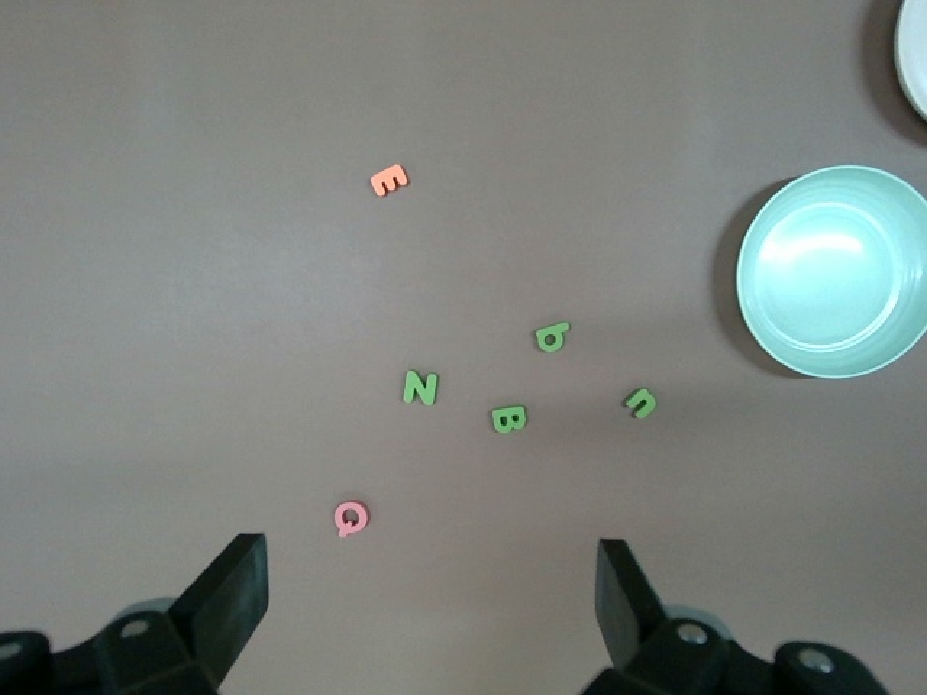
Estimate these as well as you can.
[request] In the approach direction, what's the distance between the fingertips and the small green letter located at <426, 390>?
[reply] 390 millimeters
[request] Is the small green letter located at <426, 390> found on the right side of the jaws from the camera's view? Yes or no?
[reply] no
